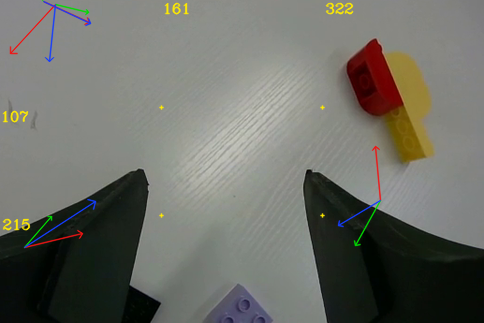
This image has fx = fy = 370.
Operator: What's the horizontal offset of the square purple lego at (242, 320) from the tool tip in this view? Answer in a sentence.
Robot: The lateral shift required before the jaws line up with the square purple lego at (242, 320) is 0.8 centimetres right.
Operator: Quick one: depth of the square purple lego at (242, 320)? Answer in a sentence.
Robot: The depth of the square purple lego at (242, 320) is 25.1 centimetres.
